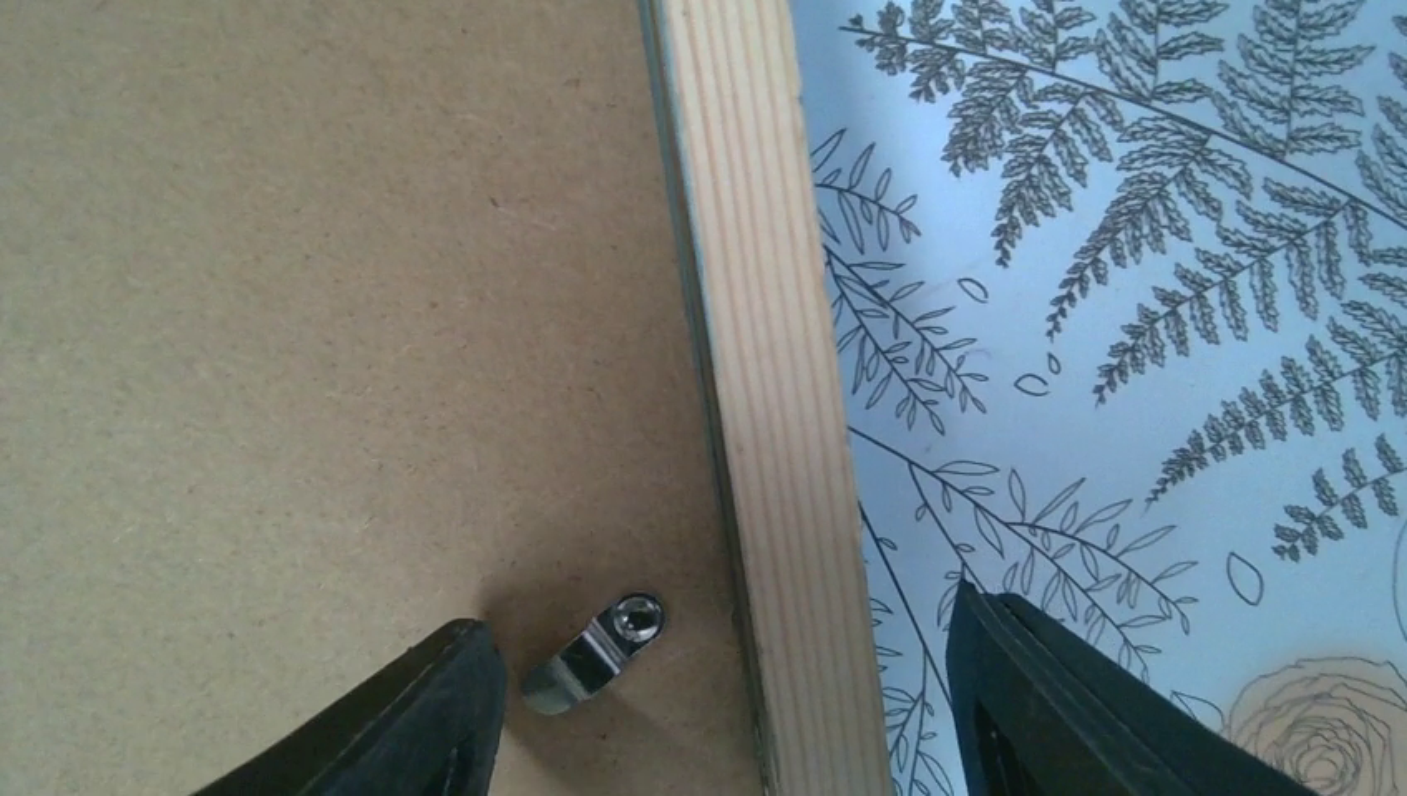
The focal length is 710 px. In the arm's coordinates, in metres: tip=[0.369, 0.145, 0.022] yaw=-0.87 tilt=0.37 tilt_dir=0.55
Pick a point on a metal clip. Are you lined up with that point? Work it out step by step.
Metal clip: pixel (583, 667)
Where the gripper would land: (718, 635)
Error right in the image ≈ -0.020 m
Error up in the image ≈ -0.003 m
Image right, in the arm's axes = (cos(yaw), sin(yaw)) = (cos(-0.87), sin(-0.87)) = (0.645, -0.764)
Image up, in the arm's axes = (-sin(yaw), cos(yaw)) = (0.764, 0.645)
Move = error right × image right + error up × image up = -0.020 × (0.645, -0.764) + (-0.003) × (0.764, 0.645) = (-0.015, 0.013) m
New position = tip + move = (0.369, 0.145) + (-0.015, 0.013) = (0.354, 0.158) m
Distance to move = √((-0.015)² + 0.013²) = 0.01985 m
Lined up (within 0.02 m)? 0.01985 < 0.02, so yes
